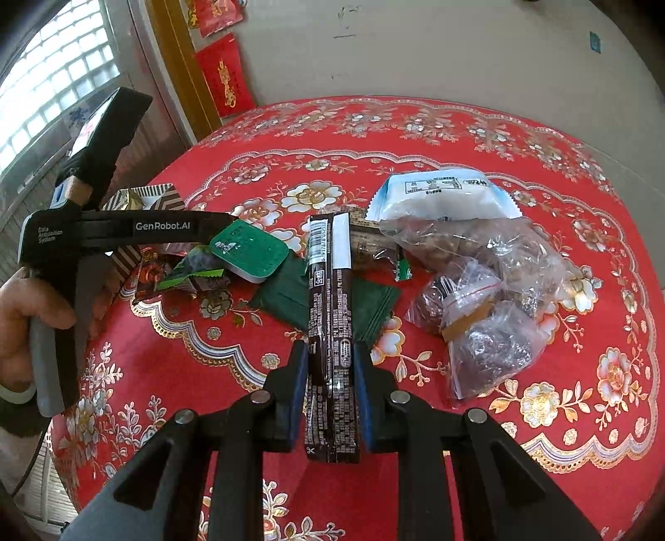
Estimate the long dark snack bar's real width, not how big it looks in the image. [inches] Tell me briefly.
Somewhere near 0.8 in.
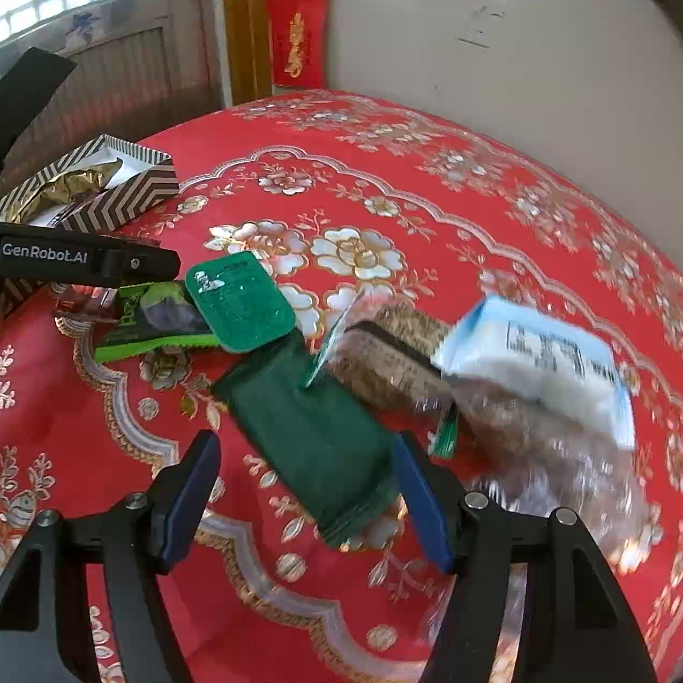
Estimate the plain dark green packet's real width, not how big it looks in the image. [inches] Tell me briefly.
Somewhere near 1.8 in.
